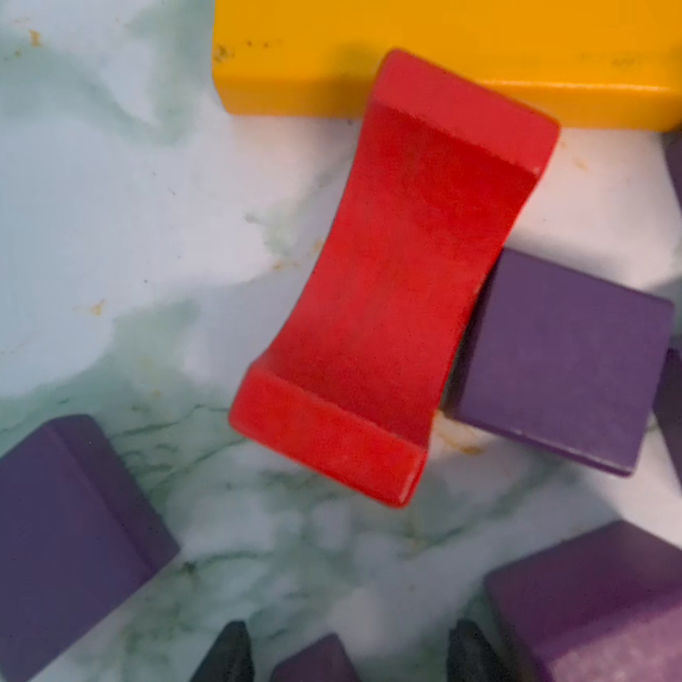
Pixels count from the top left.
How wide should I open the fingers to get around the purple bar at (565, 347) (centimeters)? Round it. Looks like 3 cm.
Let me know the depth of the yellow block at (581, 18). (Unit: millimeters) About 94 mm from the camera.
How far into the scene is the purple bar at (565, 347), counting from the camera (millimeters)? Estimated at 90 mm.
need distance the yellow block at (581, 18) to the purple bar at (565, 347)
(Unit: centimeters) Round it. They're about 5 cm apart.
